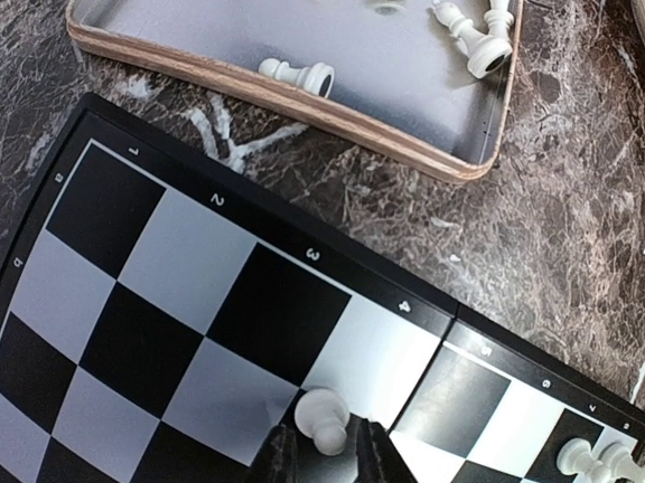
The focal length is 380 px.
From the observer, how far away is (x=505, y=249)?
13.4 centimetres

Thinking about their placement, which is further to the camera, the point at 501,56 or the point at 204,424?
the point at 501,56

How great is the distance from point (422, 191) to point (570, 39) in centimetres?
12.1

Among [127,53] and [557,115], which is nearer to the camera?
[127,53]

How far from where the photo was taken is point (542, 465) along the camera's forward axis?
115mm

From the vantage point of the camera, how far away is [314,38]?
12.9 cm

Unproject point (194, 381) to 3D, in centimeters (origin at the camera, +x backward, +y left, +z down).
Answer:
(-10.4, 3.8, 4.1)

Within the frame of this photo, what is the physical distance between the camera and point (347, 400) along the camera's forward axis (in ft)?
0.36

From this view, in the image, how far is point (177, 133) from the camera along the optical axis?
0.405 ft

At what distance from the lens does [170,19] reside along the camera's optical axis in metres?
0.12

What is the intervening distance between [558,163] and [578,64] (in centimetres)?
5.9

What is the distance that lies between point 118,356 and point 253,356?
42 millimetres

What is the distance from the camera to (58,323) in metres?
0.10

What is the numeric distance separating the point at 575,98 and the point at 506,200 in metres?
0.07

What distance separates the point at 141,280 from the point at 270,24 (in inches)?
3.99

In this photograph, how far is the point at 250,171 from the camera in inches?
4.95

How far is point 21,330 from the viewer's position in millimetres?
98

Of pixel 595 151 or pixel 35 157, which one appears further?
pixel 595 151

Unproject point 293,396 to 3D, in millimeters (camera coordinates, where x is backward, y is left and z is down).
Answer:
(-107, 8, 46)

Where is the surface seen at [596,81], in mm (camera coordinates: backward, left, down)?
(-145, -136, -79)

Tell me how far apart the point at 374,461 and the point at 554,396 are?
87mm
